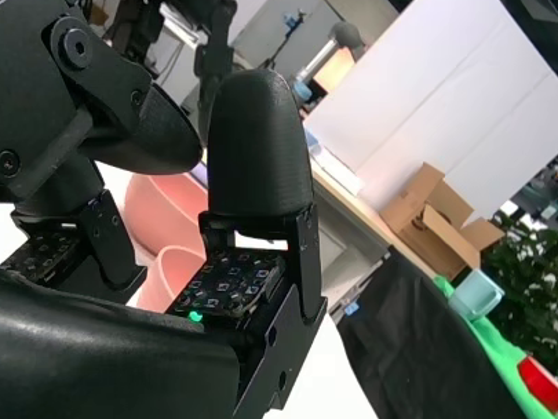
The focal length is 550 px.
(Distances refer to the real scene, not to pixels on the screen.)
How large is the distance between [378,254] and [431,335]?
1.143 m

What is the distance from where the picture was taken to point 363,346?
1.148 metres

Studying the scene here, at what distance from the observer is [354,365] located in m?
1.129

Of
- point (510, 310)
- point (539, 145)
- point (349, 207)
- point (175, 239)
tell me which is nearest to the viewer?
point (175, 239)

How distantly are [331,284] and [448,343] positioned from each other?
1177 mm

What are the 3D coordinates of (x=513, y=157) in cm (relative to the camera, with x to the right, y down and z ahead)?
(106.0, -23.3, 252.3)

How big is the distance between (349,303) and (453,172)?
1.433 metres

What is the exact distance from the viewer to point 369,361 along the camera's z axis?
44.19 inches

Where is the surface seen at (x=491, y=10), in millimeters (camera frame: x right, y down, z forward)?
(874, -822, 2301)

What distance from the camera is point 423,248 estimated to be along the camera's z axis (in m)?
2.267

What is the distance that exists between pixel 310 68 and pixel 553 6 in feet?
8.999

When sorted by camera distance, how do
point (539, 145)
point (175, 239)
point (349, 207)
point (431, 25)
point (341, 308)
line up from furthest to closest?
point (539, 145) > point (431, 25) > point (349, 207) > point (341, 308) > point (175, 239)

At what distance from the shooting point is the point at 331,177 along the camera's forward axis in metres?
2.125

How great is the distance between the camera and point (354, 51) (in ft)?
8.338

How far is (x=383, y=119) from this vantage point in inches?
92.33

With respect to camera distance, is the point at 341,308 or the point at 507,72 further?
the point at 507,72

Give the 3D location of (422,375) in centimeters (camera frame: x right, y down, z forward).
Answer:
(27.6, 32.1, 105.3)

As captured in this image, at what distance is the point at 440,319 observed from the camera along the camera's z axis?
3.605 feet

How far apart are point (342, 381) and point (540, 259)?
3.748 meters

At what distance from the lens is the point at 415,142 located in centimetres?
240.0

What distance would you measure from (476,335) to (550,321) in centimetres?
327.4

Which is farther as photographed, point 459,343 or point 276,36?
point 276,36

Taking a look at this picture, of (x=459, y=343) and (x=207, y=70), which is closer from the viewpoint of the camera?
(x=207, y=70)
